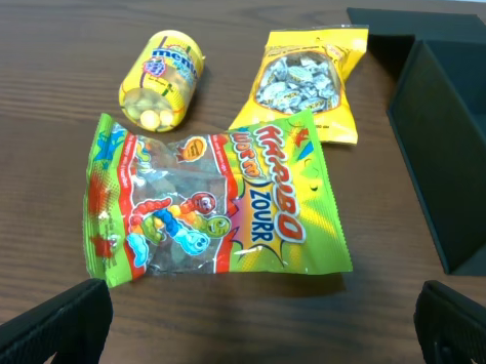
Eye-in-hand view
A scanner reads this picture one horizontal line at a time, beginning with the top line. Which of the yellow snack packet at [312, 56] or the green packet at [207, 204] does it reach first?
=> the yellow snack packet
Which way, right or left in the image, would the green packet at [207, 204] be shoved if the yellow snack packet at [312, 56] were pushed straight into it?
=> left
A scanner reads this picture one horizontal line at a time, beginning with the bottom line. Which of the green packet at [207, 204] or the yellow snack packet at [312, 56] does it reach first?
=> the green packet
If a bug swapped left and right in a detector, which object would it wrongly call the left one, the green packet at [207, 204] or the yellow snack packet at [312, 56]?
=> the yellow snack packet
